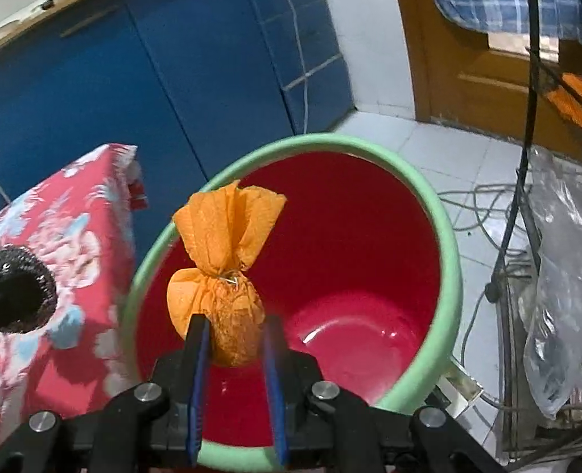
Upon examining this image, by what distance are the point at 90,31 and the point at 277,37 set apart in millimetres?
600

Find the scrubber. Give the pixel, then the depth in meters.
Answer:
(20, 271), 0.122 meters

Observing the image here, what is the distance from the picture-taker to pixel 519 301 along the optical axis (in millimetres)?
574

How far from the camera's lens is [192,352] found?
0.308 feet

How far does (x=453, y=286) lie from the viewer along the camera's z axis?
0.17 metres

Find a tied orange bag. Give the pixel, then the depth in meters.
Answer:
(225, 280), 0.127 meters

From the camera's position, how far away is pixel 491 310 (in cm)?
69.1

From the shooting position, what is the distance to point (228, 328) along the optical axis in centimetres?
11.6

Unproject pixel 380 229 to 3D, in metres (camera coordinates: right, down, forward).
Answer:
(0.081, -0.006, 0.309)

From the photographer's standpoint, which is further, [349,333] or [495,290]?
[495,290]

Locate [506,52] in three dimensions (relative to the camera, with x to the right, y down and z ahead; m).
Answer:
(0.723, -0.577, 0.856)

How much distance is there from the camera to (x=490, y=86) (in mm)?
978

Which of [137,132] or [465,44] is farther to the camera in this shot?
[465,44]

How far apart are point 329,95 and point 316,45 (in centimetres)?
20.6

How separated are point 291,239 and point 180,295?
0.23 metres

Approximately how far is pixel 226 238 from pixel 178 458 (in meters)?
0.08

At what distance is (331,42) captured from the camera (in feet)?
3.92

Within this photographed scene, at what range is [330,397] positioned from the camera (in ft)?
0.25

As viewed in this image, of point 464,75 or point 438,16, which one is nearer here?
point 438,16
